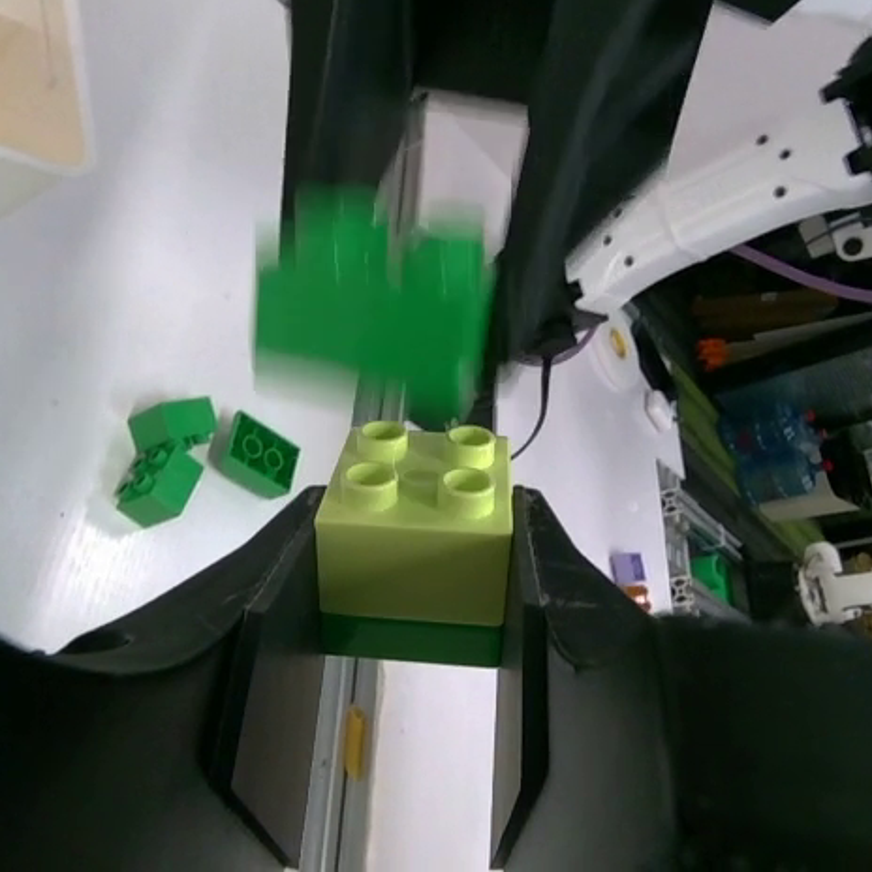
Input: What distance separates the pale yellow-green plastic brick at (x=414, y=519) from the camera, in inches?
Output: 5 in
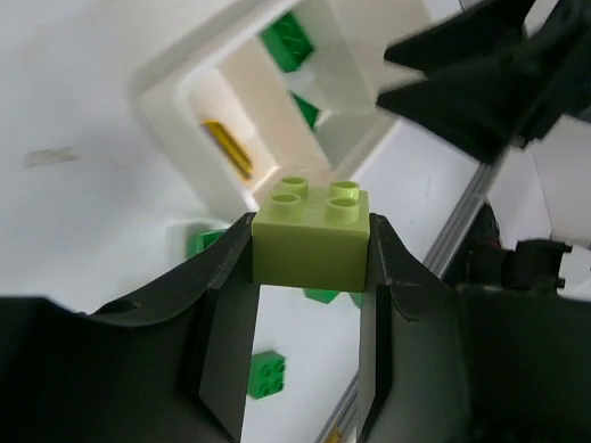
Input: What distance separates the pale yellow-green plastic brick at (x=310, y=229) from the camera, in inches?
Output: 5 in
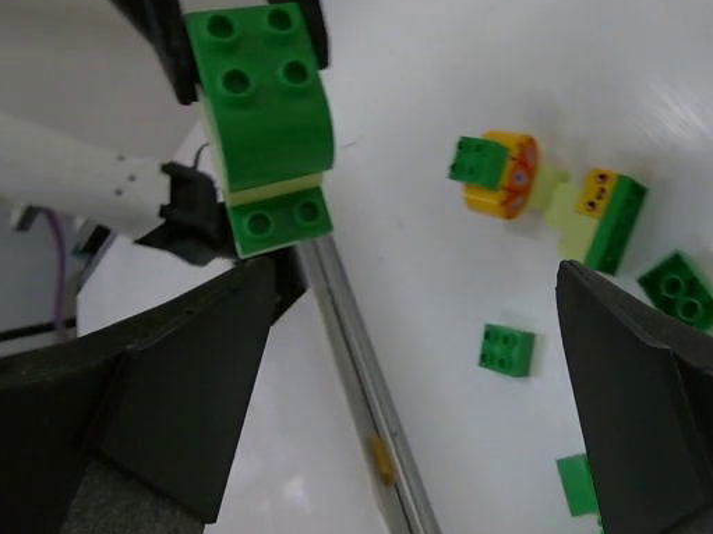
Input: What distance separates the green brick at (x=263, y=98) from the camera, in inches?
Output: 6 in
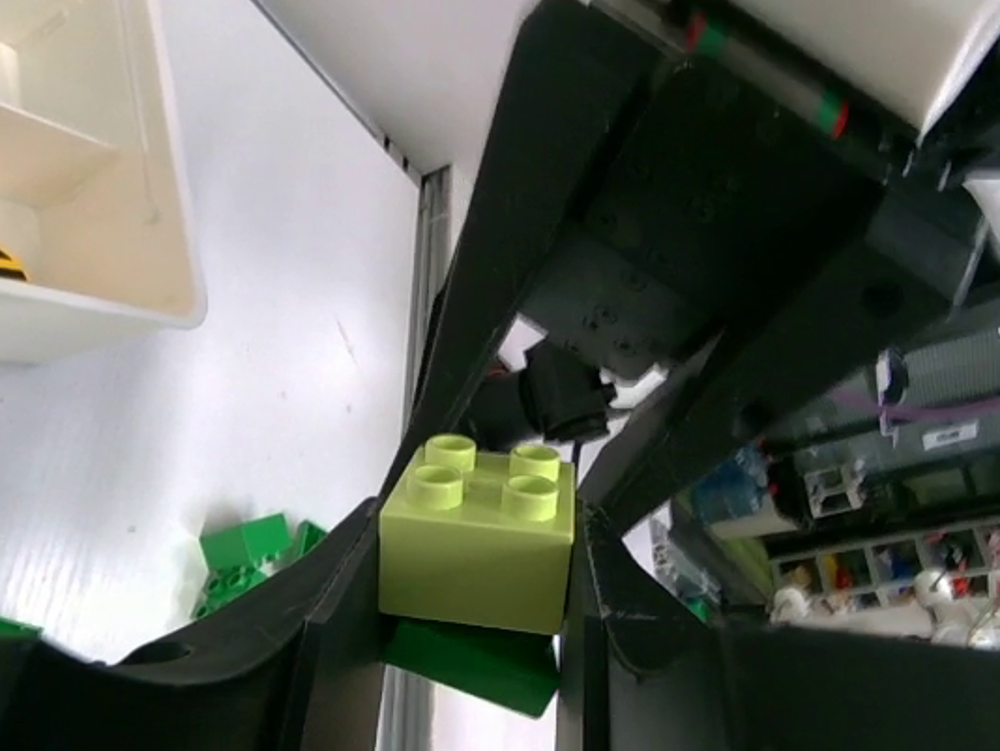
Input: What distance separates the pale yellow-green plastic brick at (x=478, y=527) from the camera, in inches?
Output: 5 in
